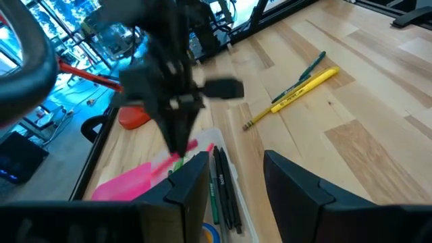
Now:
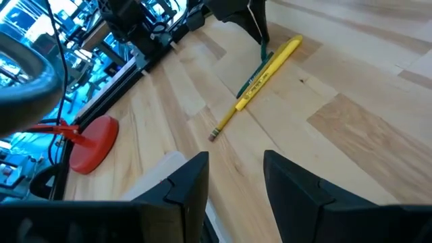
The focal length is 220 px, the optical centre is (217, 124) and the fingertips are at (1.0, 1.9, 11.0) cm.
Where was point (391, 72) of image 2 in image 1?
[400, 114]
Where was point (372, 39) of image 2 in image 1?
[395, 87]
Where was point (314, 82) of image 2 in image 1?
[338, 107]
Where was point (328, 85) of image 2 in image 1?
[349, 111]
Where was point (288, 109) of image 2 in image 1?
[312, 121]
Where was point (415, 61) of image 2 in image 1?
[421, 111]
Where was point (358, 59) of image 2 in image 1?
[378, 99]
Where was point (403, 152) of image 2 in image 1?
[387, 169]
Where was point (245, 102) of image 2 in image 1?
[279, 108]
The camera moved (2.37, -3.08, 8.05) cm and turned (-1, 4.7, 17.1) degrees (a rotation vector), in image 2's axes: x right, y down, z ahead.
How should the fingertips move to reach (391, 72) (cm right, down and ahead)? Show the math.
Same point in image 1: (400, 114)
Lens distortion: small
Without the rotation = (400, 114) rotated by (1, -4.7, -17.1) degrees = (361, 63)
Parallax in x = 361 - 391 = -30 px
Pixels from centre = 361 - 217 = 144 px
Depth = (focal length · move right - pixels from centre · move ahead) / parallax = (220 · 2.37 - 144 · 8.05) / (-30) = (521.4 - 1159.2) / (-30) = -637.8 / (-30) = 21.3 cm
Right of the camera ≈ 17.2 cm
Down from the camera ≈ -5.1 cm
Offset = (right, down, depth) - fingertips = (17.2, -5.1, 21.3) - (1.0, 1.9, 11.0) = (16.2, -7.0, 10.3) cm
Between the fingers? no
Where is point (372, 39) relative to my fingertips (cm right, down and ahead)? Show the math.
Same point in image 1: (395, 87)
Lens distortion: small
Without the rotation = (395, 87) rotated by (1, -4.7, -17.1) degrees = (350, 40)
Parallax in x = 350 - 372 = -22 px
Pixels from centre = 350 - 217 = 133 px
Depth = (focal length · move right - pixels from centre · move ahead) / parallax = (220 · 2.37 - 133 · 8.05) / (-22) = (521.4 - 1070.65) / (-22) = -549.25 / (-22) = 25.0 cm
Right of the camera ≈ 17.9 cm
Down from the camera ≈ -9.8 cm
Offset = (right, down, depth) - fingertips = (17.9, -9.8, 25.0) - (1.0, 1.9, 11.0) = (16.9, -11.7, 14.0) cm
Between the fingers? no
